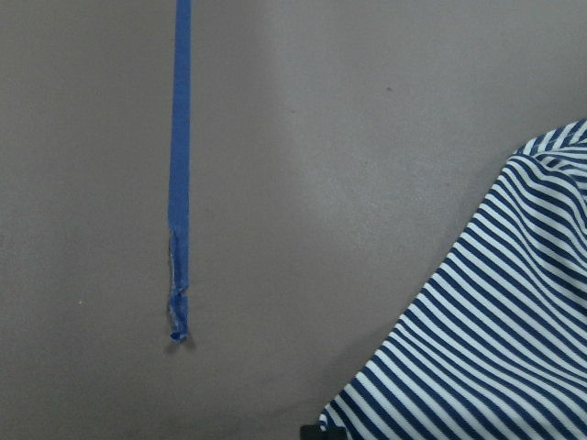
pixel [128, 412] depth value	16 centimetres
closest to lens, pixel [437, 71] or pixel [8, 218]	pixel [8, 218]
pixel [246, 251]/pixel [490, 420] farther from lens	pixel [246, 251]
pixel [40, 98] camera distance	24 centimetres
